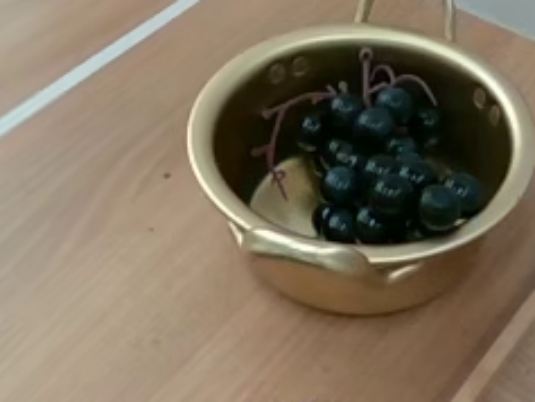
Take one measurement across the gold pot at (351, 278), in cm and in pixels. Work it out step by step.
Real size ≈ 15.9 cm
Edge pixels: (293, 32), (450, 286)
Apparent size = sqrt((450 - 293)^2 + (286 - 32)^2) = 299 px
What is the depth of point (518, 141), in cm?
41.8
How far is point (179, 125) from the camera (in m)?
0.518
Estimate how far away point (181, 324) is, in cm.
42.2
